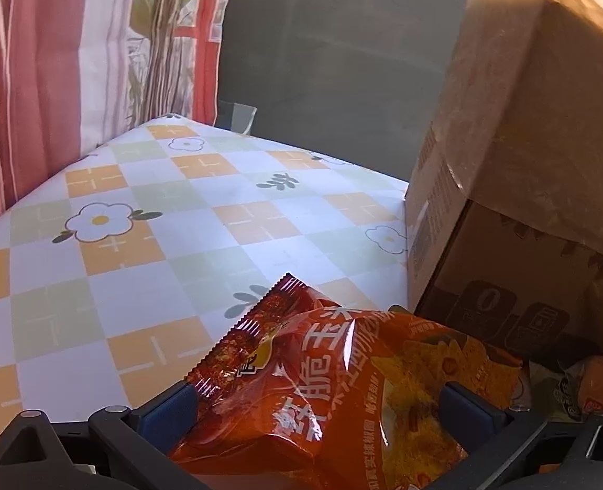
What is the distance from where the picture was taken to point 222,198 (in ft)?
1.085

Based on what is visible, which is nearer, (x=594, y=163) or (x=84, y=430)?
(x=84, y=430)

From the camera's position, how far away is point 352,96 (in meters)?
1.335

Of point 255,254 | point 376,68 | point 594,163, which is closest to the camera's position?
point 594,163

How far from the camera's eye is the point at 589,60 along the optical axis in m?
0.133

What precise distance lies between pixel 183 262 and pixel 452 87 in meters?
0.237

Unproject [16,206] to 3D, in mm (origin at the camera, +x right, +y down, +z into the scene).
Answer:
(-243, -41, 270)

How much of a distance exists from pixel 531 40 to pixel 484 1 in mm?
95

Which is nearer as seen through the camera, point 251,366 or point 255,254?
point 251,366

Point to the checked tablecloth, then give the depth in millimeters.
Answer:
(157,233), 273 millimeters

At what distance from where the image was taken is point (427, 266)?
9.25 inches

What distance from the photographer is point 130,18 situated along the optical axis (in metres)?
0.395

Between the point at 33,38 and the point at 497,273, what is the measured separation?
1.371 feet

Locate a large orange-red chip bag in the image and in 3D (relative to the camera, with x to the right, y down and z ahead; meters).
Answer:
[325,380], at (0.008, 0.044, 0.124)

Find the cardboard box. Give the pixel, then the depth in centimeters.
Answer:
[561, 160], 16.2 centimeters

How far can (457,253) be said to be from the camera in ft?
0.675

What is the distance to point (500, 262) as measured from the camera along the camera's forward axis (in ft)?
0.658

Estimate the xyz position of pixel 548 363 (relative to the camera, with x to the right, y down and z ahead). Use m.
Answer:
(0.174, 0.078, 0.227)

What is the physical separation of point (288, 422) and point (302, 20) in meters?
1.360

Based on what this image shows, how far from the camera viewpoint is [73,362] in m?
0.172
